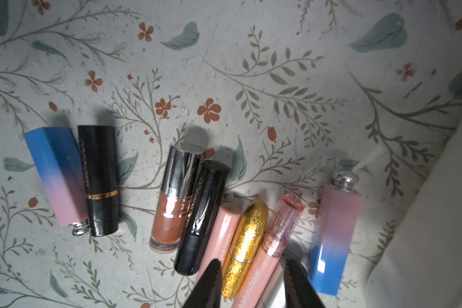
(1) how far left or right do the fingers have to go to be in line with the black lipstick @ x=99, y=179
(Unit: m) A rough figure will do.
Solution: 0.12 metres left.
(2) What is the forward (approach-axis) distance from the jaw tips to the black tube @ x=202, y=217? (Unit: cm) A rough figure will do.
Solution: About 4 centimetres.
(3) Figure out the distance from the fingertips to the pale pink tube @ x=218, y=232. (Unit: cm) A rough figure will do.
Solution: About 5 centimetres.
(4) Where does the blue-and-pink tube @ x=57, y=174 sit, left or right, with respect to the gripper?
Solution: Left.
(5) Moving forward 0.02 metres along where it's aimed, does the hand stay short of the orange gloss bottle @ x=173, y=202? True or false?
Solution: True.
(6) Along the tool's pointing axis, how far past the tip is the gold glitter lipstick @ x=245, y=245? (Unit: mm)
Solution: About 36 millimetres.
